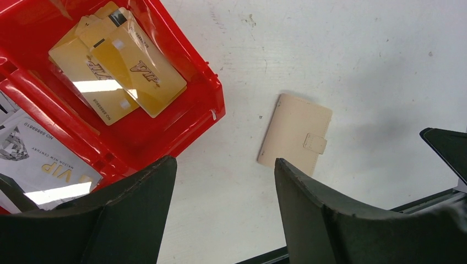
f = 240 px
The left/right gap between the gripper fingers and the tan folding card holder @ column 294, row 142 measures 9.1 cm to the right.
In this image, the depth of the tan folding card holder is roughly 33.4 cm.
